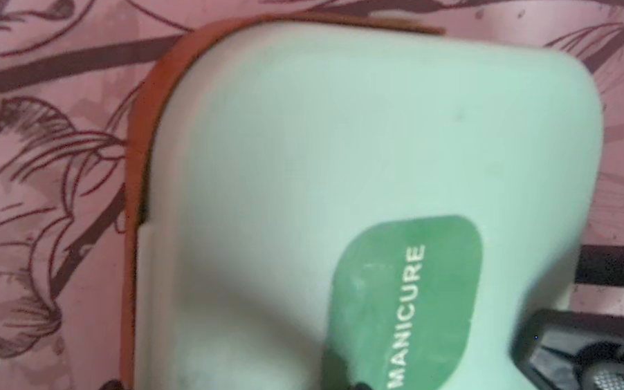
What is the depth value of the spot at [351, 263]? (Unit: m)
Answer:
0.089
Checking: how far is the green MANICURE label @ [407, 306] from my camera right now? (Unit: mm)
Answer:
101
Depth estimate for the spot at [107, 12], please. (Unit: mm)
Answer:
79
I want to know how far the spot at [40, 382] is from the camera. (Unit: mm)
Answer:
92
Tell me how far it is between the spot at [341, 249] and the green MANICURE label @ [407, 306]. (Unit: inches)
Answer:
0.9
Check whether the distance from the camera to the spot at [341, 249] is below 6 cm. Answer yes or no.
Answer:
No.
